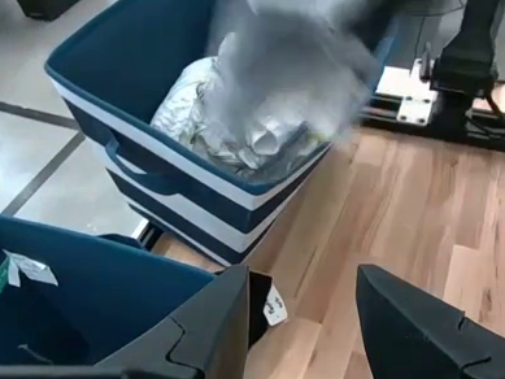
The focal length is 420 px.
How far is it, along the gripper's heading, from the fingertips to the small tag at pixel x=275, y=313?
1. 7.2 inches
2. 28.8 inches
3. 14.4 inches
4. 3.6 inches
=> 3. 14.4 inches
